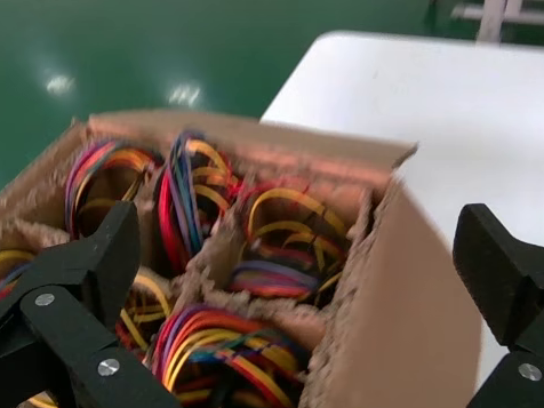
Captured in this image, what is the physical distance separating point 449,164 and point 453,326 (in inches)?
17.01

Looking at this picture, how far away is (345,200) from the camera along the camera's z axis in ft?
1.078

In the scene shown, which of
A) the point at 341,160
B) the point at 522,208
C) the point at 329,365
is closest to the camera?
the point at 329,365

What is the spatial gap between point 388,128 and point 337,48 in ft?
0.856

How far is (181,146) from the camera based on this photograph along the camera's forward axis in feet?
1.124

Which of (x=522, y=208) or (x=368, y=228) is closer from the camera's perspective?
(x=368, y=228)

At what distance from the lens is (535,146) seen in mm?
715

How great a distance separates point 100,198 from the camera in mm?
401

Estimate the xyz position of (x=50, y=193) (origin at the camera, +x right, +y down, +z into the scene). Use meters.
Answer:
(-0.167, -0.008, 0.375)

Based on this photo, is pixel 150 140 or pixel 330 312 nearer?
pixel 330 312

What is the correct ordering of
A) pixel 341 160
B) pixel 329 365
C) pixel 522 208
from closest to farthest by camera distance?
pixel 329 365 → pixel 341 160 → pixel 522 208

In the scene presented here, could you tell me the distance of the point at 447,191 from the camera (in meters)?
0.677

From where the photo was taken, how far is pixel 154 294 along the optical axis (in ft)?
0.990

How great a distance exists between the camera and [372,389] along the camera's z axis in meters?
0.247

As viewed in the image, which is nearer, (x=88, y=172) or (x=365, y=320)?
(x=365, y=320)

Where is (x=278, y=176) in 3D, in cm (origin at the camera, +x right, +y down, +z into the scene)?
(0.4, -1.9, 34.6)

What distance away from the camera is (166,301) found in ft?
0.978

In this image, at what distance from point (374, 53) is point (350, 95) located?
14.1cm

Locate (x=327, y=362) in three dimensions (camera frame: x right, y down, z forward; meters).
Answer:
(0.026, 0.075, 0.238)

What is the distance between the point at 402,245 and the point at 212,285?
11.6 centimetres

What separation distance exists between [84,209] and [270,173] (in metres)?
0.153

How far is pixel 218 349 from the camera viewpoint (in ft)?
0.839

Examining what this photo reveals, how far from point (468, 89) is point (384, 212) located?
0.624 metres
